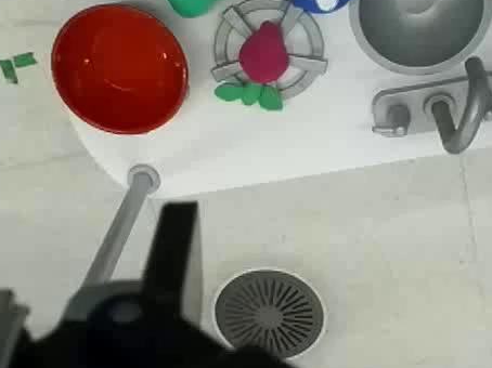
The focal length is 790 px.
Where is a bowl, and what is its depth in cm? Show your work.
Position in the image: (120, 70)
Opposite edges: (51, 69), (188, 69)
Apparent size = 188 - 51 = 137 px
True size ~ 15.7 cm
Distance from the camera = focal length * true size / apparent size = 790 * 15.7 / 137 = 90.5 cm
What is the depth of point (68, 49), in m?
0.92
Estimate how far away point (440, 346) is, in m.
1.61
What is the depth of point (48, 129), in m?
1.56
